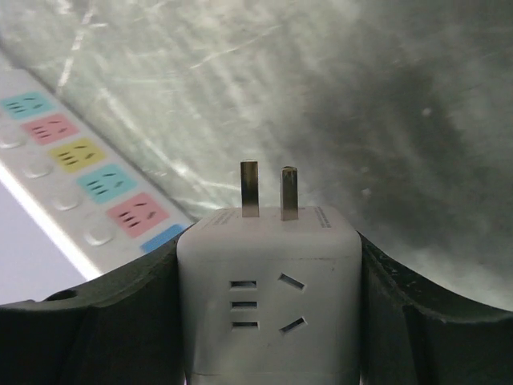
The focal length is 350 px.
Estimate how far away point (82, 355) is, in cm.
6.1
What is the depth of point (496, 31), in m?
0.089
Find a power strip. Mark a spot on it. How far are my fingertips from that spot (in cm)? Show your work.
Where the fingertips would meet: pixel (277, 235), depth: about 14.9 cm
Power strip: pixel (104, 214), depth: about 25.6 cm
Ahead = object depth - fingertip depth = 25.6 - 14.9 = 10.7 cm
Right of the fingertips: about -13.3 cm
Down from the fingertips: about -0.3 cm
Straight-line distance = sqrt(ahead^2 + right^2 + down^2) = sqrt(10.7^2 + (-13.3)^2 + (-0.3)^2) = 17.1 cm
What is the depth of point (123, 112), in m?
0.257
